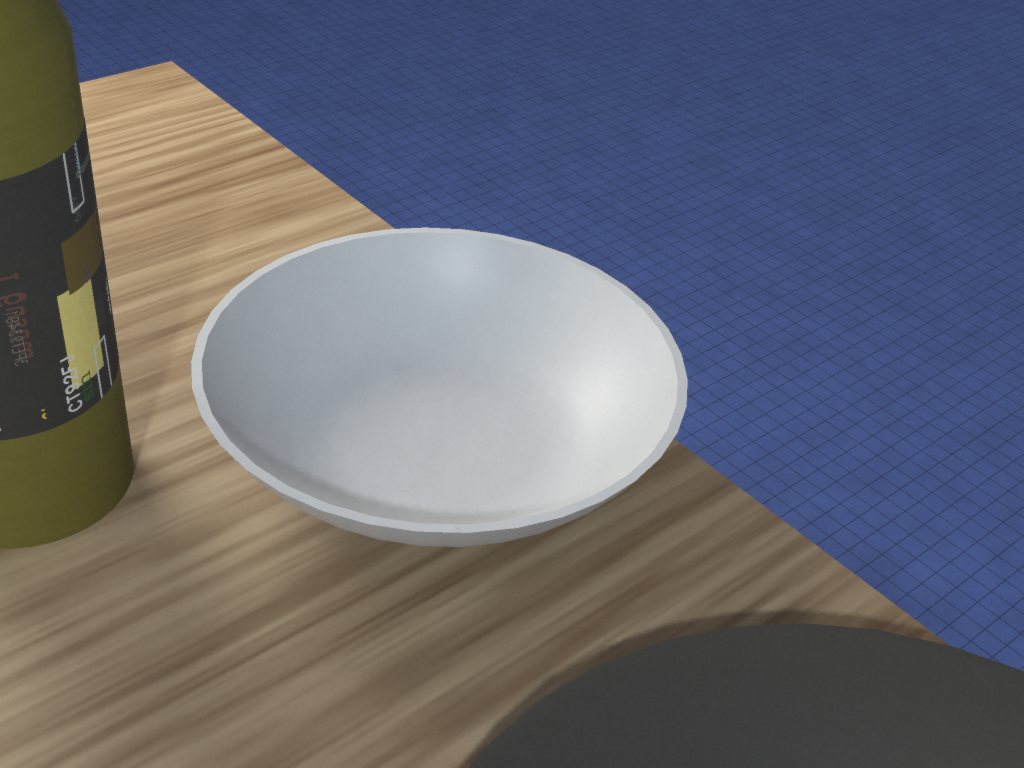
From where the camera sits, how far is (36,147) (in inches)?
11.56

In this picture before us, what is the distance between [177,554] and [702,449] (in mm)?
1334

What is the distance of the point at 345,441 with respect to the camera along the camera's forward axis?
397 millimetres

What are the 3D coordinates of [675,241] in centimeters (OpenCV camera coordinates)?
(26.3, -22.9, 204.8)

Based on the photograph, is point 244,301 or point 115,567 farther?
point 244,301

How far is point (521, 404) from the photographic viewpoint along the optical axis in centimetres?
41.8

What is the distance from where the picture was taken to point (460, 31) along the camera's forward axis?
263.2 centimetres

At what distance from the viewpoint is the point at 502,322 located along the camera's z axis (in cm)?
43.6

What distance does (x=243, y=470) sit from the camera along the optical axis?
38.9 cm

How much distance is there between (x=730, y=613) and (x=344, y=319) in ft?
0.530

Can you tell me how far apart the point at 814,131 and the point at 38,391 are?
2.233 m

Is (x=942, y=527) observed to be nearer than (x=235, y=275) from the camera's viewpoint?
No

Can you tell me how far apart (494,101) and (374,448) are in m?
2.070

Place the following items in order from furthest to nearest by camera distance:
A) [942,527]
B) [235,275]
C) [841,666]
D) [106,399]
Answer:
[942,527] > [235,275] > [106,399] > [841,666]

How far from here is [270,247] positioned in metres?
0.487

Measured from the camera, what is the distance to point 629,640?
0.348 m

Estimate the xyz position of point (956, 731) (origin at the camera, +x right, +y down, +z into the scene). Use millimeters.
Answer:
(110, 86, 315)
